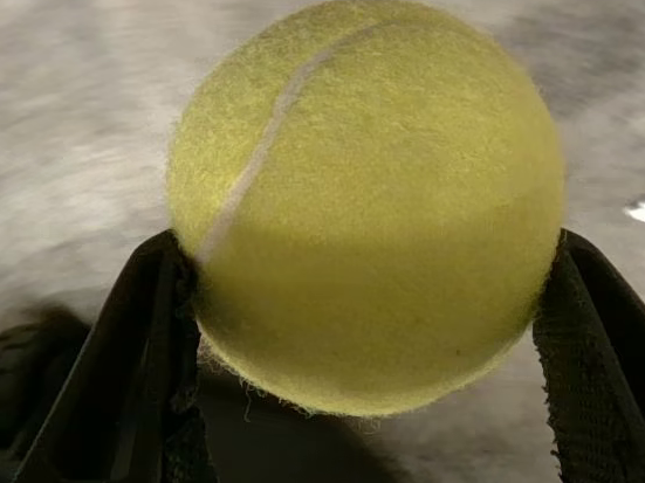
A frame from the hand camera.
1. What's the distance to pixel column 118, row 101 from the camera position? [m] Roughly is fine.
roughly 0.50 m
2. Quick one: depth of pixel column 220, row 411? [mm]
roughly 641 mm
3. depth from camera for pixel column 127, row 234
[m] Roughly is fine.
roughly 0.59 m
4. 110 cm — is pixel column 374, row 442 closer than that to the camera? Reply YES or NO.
YES
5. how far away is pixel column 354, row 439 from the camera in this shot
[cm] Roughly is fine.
roughly 70 cm
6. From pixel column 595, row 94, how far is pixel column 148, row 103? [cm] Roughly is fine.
roughly 27 cm
